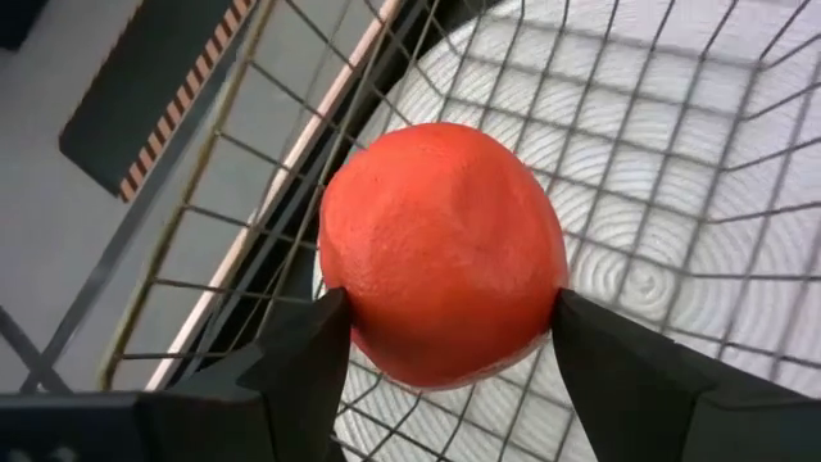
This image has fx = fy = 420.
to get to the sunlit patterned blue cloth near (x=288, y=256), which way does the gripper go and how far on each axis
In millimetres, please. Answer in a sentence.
This image doesn't seem to have a sunlit patterned blue cloth in it.
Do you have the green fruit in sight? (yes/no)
no
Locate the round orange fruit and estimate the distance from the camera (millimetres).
(x=443, y=252), 91 millimetres
